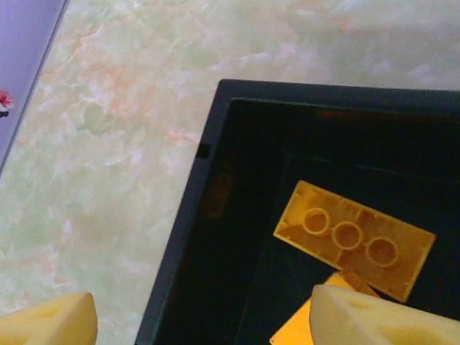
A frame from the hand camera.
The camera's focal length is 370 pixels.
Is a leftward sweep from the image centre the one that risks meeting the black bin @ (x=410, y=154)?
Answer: No
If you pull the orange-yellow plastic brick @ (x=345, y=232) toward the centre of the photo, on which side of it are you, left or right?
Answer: Left
